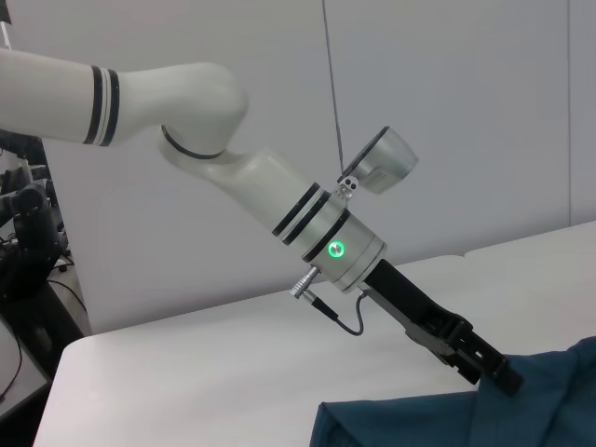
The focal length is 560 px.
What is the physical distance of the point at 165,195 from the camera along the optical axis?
2.463 feet

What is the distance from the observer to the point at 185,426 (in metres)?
0.542

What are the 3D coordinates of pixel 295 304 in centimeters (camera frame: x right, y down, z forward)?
(-1.2, 11.1, 77.9)

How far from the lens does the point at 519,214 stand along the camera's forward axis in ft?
2.972

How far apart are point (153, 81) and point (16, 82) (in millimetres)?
94

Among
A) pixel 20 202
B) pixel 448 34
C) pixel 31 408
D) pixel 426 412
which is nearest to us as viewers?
pixel 426 412

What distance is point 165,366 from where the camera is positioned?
2.171 ft

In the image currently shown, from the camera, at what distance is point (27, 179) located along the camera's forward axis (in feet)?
5.037

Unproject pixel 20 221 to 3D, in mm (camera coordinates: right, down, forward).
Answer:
(-718, -10, 1445)

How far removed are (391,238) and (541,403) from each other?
404 mm

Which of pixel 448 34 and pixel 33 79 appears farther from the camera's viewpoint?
pixel 448 34

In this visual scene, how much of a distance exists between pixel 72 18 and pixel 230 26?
0.599ft

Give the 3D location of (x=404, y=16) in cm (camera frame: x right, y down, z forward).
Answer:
(13.5, -28.0, 76.2)

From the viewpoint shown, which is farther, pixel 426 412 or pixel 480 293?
pixel 480 293

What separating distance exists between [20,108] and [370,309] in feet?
1.573

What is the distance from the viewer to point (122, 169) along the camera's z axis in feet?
2.381

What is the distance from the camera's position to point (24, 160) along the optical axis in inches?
61.11

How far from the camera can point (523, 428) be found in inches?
18.27

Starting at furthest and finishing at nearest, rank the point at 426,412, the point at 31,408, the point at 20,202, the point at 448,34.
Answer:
the point at 20,202 > the point at 448,34 > the point at 31,408 > the point at 426,412

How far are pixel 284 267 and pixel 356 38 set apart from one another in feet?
1.102

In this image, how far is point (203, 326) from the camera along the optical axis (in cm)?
75.5

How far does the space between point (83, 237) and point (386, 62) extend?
46.8cm
